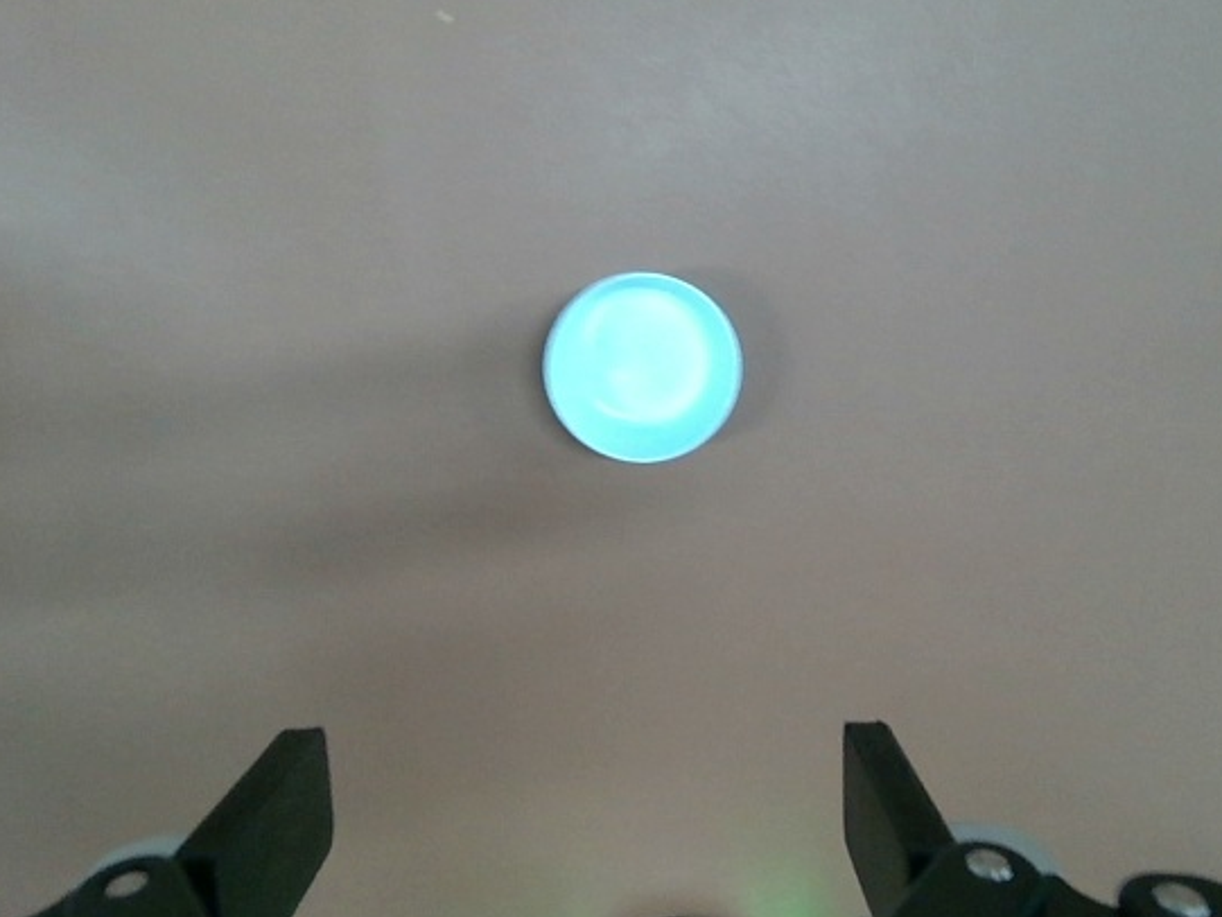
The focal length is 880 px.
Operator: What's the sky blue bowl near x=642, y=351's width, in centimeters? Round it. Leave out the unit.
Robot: 13
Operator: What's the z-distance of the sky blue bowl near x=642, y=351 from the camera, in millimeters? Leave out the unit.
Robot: 573
